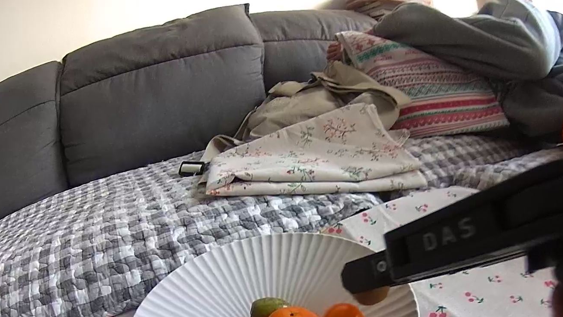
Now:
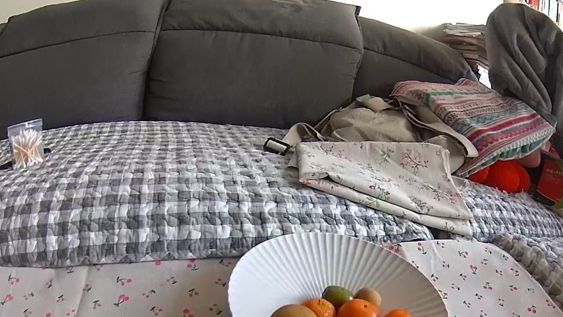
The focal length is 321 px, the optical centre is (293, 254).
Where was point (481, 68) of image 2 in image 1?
hidden
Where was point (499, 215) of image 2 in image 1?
[454, 154]
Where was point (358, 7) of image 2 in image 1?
[246, 5]
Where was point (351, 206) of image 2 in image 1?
[273, 200]
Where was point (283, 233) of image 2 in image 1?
[195, 257]
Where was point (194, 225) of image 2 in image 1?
[102, 280]
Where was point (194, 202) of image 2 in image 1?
[98, 255]
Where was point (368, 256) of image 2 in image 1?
[297, 250]
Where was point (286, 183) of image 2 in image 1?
[196, 202]
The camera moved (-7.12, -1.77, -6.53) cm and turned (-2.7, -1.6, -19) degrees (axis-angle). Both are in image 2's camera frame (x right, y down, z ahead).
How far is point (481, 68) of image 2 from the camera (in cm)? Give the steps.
In image 1: hidden, so can't triangulate
Depth by eye ≈ 94.0 cm
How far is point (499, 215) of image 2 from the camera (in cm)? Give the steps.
In image 1: (454, 154)
Lens distortion: too large to triangulate
Depth by eye ≈ 54.4 cm
